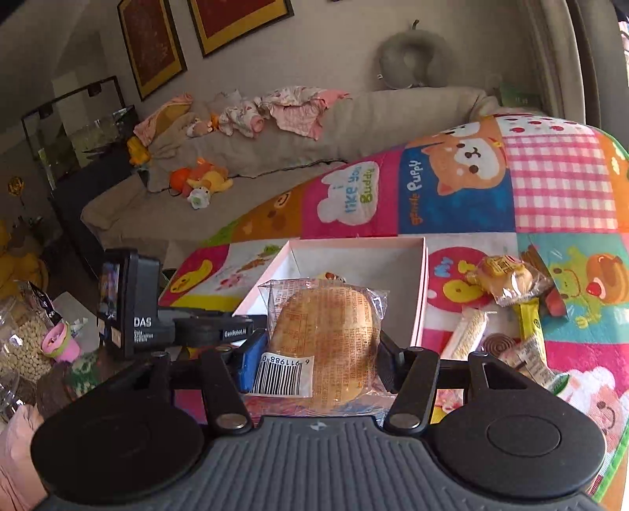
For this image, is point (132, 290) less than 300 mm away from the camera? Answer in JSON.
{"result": true}

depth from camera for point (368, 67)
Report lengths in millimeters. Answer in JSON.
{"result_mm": 1077}

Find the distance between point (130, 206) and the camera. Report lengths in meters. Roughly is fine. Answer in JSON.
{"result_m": 1.77}

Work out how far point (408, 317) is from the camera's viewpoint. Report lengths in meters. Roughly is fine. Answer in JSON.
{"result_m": 0.33}

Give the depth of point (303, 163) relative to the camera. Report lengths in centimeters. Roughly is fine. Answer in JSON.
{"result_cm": 128}

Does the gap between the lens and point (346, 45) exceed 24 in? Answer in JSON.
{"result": true}

